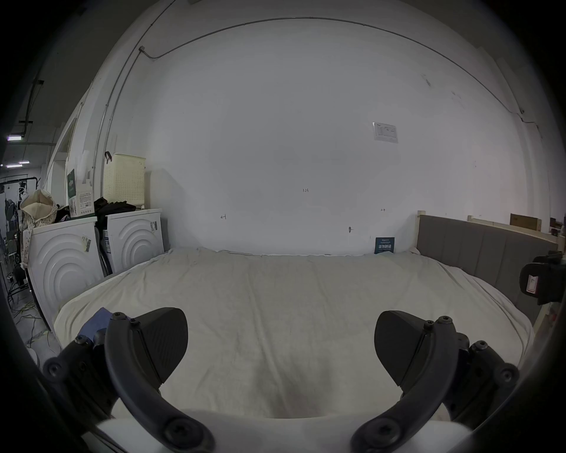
At what distance from the camera does point (175, 104) appear? [meters] Just the number. -> 1.186
Looking at this photo, what's the depth of point (354, 259)? [meters] Just the number. -> 1.028
What distance separates point (351, 166) from the camera? [meters] Just the number. -> 1.133
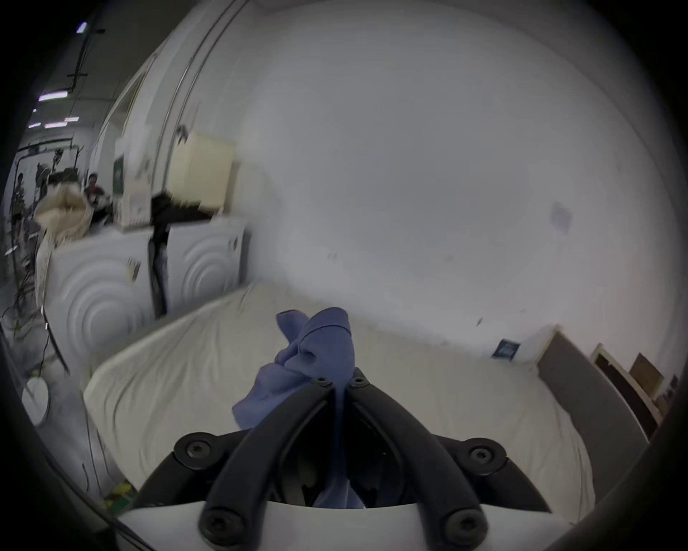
At what distance from the camera does point (461, 361) appear? [meters] Just the number. -> 0.936
Looking at this photo, what's the depth of point (453, 205)? [meters] Just the number. -> 0.951
What distance separates point (487, 354) from the camera? [meters] Just the number. -> 1.056
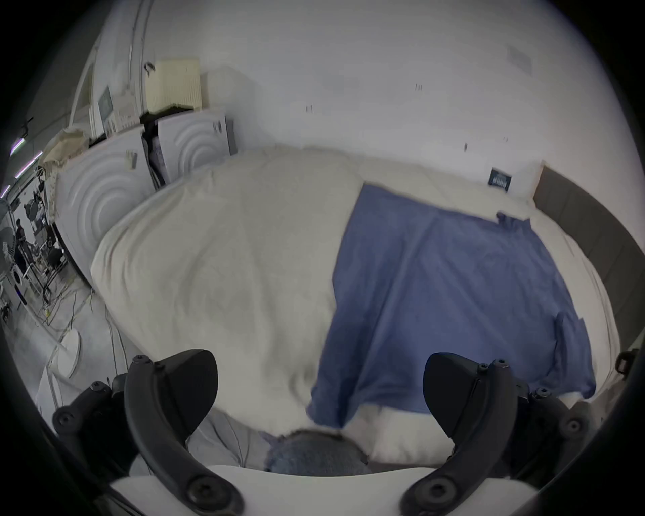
At what distance from the camera does point (341, 96) appear? [meters] Just the number. -> 0.861
Looking at this photo, what's the depth of point (415, 286)? [meters] Just the number. -> 0.256
What distance separates point (268, 409) from the camera? [meters] Just the number. -> 0.146
